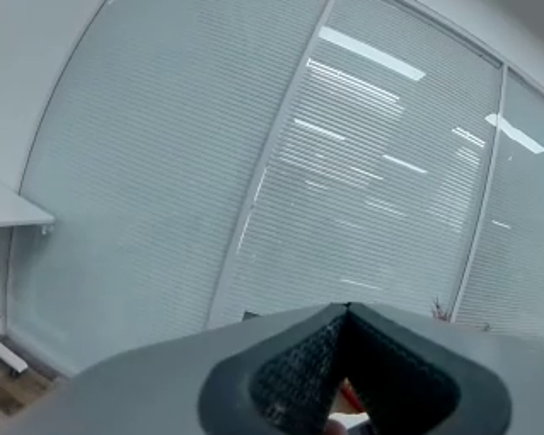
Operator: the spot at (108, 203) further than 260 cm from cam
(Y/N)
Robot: N.
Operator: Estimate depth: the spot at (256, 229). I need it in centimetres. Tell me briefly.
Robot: The depth of the spot at (256, 229) is 107.0 cm.
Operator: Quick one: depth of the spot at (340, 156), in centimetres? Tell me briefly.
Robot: In this image, the depth of the spot at (340, 156) is roughly 103.8 cm.
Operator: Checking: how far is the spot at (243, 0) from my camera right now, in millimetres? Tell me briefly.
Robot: The spot at (243, 0) lies at roughly 992 mm from the camera.
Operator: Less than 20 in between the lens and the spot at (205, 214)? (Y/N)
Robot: N.
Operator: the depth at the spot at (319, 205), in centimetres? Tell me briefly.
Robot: The depth of the spot at (319, 205) is 105.8 cm.
